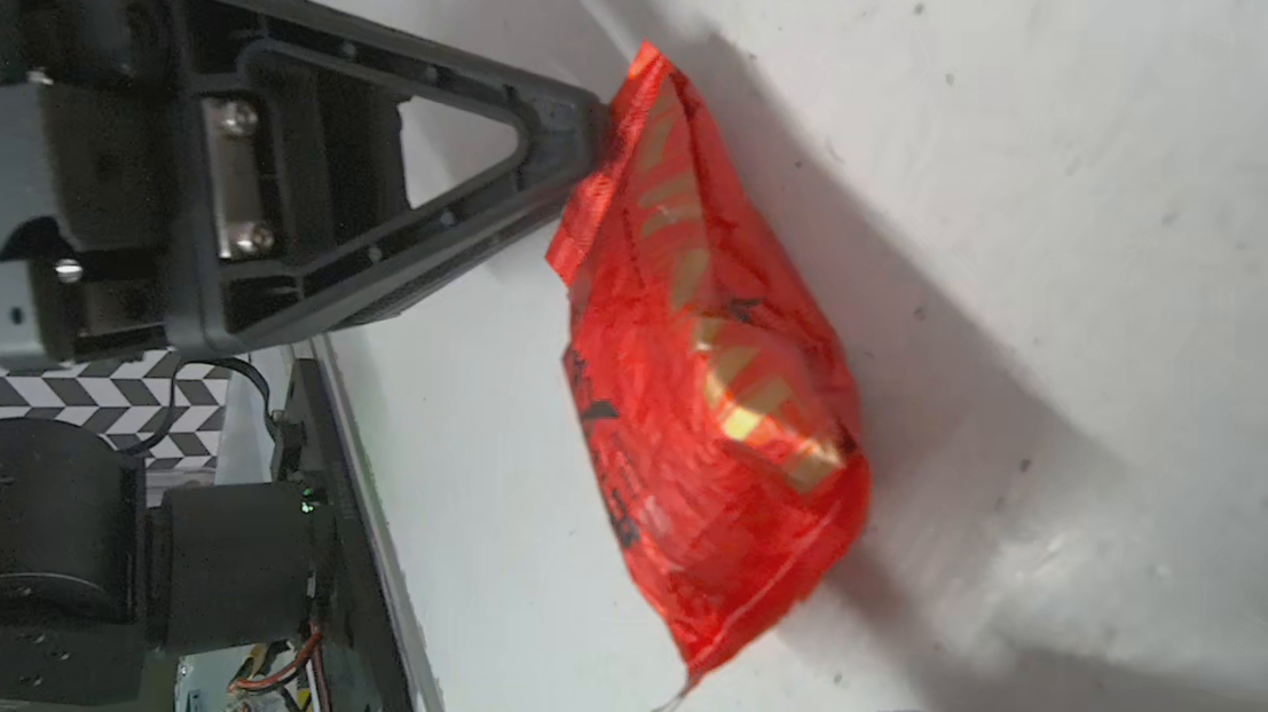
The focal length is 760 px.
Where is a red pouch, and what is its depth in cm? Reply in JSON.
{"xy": [708, 374], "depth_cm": 10.9}
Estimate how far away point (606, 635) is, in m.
0.164
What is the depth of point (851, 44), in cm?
11.8
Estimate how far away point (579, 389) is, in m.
0.138
